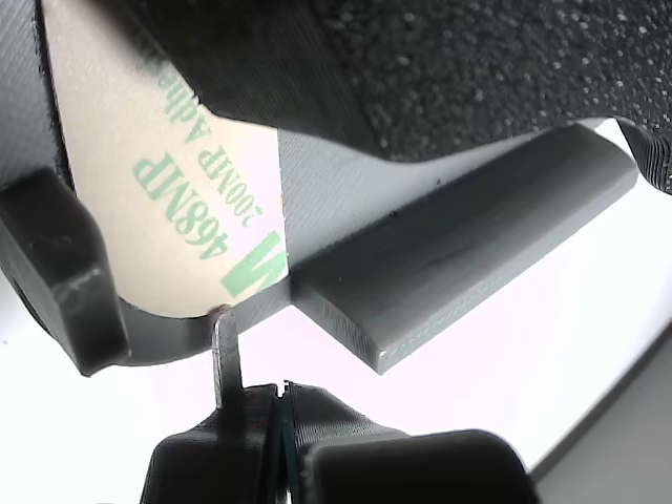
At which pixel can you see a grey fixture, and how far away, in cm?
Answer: 453,253, 12.5 centimetres
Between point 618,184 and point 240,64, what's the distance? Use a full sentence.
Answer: Between point 618,184 and point 240,64, the distance is 11.5 centimetres.
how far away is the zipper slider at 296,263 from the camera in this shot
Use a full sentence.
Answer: I can't see the zipper slider here.
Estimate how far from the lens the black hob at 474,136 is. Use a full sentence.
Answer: This image doesn't seem to have a black hob in it.
